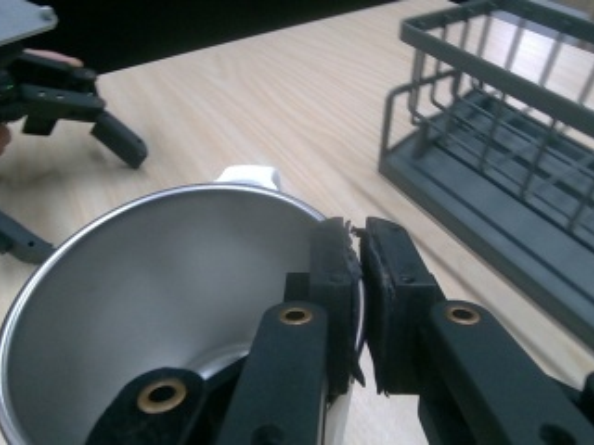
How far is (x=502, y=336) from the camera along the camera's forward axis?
0.063 meters

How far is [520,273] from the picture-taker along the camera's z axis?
0.209m

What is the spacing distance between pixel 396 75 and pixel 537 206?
0.223 m

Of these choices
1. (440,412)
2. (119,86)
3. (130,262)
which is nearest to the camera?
(440,412)

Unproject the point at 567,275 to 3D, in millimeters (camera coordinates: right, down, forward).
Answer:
(138, 27, 199)

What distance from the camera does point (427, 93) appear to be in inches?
14.43

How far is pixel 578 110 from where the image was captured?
15.3 centimetres

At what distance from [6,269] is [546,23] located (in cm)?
35.2

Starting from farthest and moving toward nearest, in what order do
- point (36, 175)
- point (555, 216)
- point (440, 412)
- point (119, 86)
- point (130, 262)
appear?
point (119, 86) > point (36, 175) > point (555, 216) > point (130, 262) > point (440, 412)

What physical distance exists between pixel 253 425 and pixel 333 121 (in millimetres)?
313

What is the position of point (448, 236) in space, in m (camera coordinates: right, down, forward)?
(0.093, 0.009, 0.243)

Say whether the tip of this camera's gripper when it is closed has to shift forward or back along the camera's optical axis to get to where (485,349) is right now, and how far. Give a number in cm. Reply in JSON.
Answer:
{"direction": "back", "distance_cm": 5.2}

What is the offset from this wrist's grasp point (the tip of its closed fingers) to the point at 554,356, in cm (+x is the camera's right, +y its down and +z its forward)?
(10.9, 5.8, 7.5)

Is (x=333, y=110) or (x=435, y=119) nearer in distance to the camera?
(x=435, y=119)

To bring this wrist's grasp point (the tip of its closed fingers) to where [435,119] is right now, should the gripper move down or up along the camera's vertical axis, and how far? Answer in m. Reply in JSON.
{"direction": "up", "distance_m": 0.074}

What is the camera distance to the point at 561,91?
0.367 m

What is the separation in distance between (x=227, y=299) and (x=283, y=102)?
24.3cm

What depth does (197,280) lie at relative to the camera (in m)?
0.161

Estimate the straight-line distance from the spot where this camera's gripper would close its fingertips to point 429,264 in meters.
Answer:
0.134

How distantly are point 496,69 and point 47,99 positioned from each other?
10.22 inches

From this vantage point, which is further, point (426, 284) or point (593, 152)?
point (593, 152)

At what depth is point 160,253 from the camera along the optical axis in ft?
0.482

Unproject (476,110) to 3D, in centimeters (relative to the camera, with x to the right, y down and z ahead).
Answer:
(11.9, -7.4, 26.1)

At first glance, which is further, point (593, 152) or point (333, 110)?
point (333, 110)

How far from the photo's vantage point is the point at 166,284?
15.4cm

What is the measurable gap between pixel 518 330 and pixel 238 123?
258 mm

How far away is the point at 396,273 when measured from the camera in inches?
3.11
